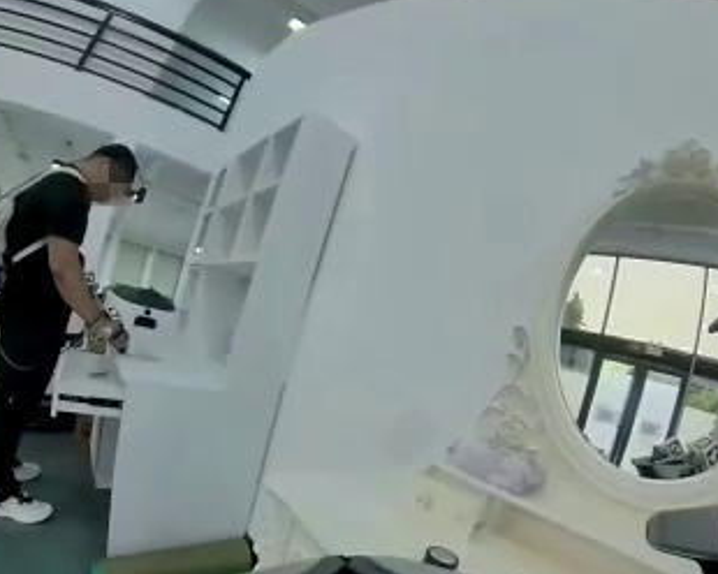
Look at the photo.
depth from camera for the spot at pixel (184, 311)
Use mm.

The depth is 1945 mm.

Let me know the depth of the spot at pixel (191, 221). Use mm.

Roughly 3560 mm from the viewpoint.

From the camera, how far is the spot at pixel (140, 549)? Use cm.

Maybe 89.3 cm.

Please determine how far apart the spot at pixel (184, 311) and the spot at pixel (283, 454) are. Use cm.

They're about 117.3 cm apart.

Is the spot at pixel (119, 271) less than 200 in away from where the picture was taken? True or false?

True.

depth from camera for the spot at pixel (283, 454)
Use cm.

Somewhere near 119.8 cm.

